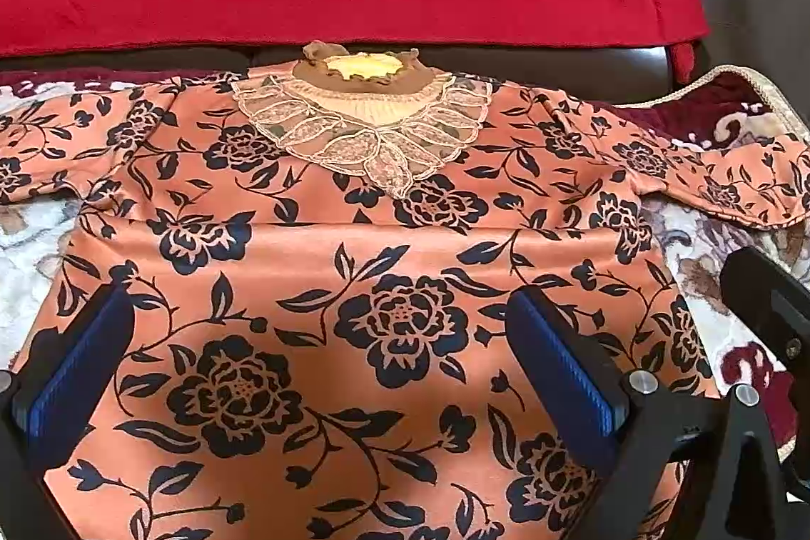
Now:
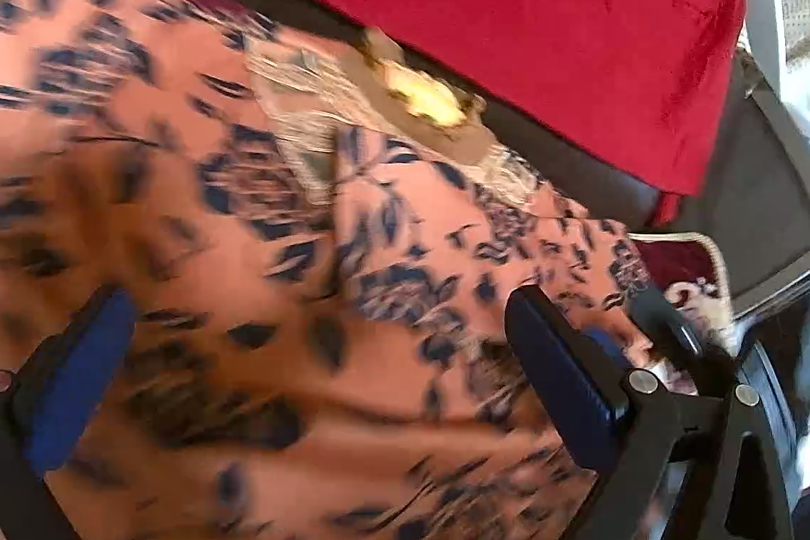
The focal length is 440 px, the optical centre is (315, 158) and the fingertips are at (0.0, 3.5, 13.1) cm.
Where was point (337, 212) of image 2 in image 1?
[292, 146]
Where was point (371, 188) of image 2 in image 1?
[314, 128]
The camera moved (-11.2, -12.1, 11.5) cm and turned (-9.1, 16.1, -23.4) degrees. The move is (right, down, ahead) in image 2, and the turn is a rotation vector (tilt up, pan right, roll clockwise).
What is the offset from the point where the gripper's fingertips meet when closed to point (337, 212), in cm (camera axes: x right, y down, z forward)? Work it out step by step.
Same point in image 1: (292, 146)
Lens distortion: small
With the camera's turn undone = (292, 146) rotated by (9.1, -16.1, 23.4) degrees = (187, 39)
Disparity in y = 39 - 212 = -173 px
Pixels from centre = 39 - 158 = -119 px
Depth = (focal length · move down - pixels from centre · move ahead) / disparity = (440 · (-12.1) - (-119) · 11.5) / (-173) = (-5324 - (-1368.5)) / (-173) = -3955.5 / (-173) = 22.9 cm
Right of the camera = (x - centre x) · depth / focal length = (337 - 315) · 22.9 / 440 = 1.1 cm
Down from the camera = (y - centre y) · depth / focal length = (212 - 158) · 22.9 / 440 = 2.8 cm
Offset = (right, down, depth) - fingertips = (1.1, 2.8, 22.9) - (0.0, 3.5, 13.1) = (1.1, -0.7, 9.8) cm
Would the fingertips close on that exact spot? no
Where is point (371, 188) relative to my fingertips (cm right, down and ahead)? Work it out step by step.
Same point in image 1: (314, 128)
Lens distortion: small
With the camera's turn undone = (314, 128) rotated by (9.1, -16.1, 23.4) degrees = (217, 32)
Disparity in y = 32 - 188 = -156 px
Pixels from centre = 32 - 158 = -126 px
Depth = (focal length · move down - pixels from centre · move ahead) / disparity = (440 · (-12.1) - (-126) · 11.5) / (-156) = (-5324 - (-1449)) / (-156) = -3875 / (-156) = 24.8 cm
Right of the camera = (x - centre x) · depth / focal length = (371 - 315) · 24.8 / 440 = 3.2 cm
Down from the camera = (y - centre y) · depth / focal length = (188 - 158) · 24.8 / 440 = 1.7 cm
Offset = (right, down, depth) - fingertips = (3.2, 1.7, 24.8) - (0.0, 3.5, 13.1) = (3.2, -1.8, 11.7) cm
Would the fingertips close on that exact spot? no
